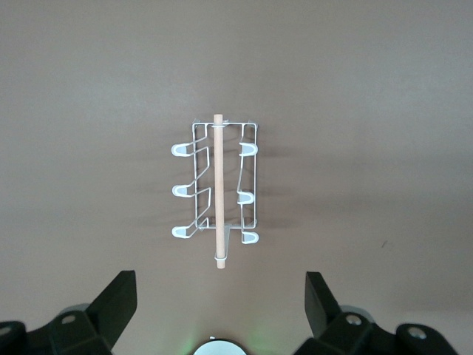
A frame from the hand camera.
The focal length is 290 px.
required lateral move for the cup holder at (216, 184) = left
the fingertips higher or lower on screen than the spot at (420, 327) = higher
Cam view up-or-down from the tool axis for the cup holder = up
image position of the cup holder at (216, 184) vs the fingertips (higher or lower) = higher
